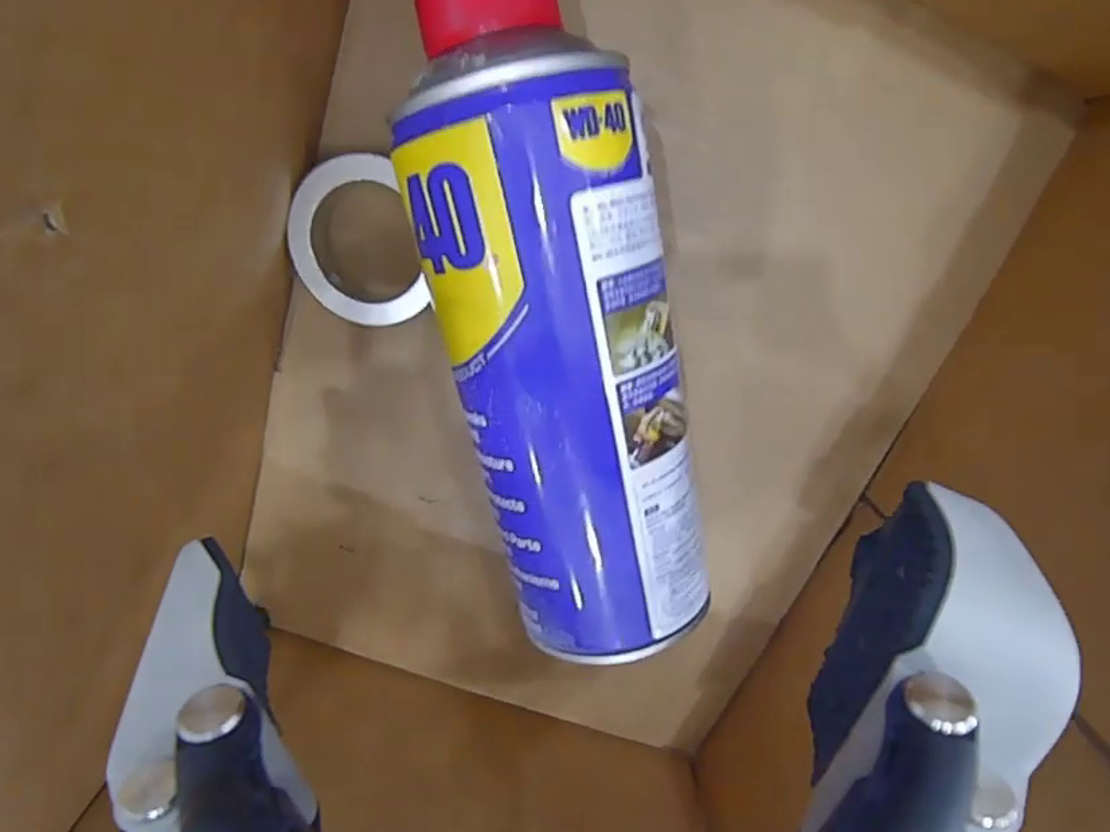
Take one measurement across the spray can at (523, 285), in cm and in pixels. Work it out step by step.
Real size ≈ 5.9 cm
Opposite edges: (436, 310), (661, 247)
Apparent size = √((661 − 436)² + (310 − 247)²) = 234 px
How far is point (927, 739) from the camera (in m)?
0.066
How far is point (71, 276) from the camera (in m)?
0.113
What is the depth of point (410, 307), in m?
0.203
